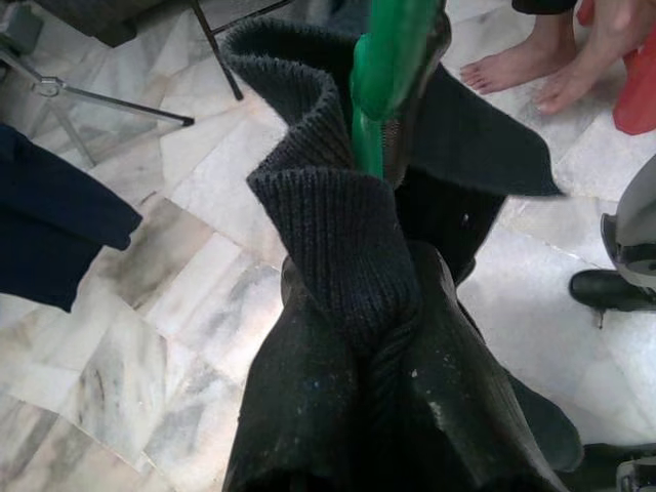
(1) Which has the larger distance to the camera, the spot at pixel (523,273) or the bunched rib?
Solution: the spot at pixel (523,273)
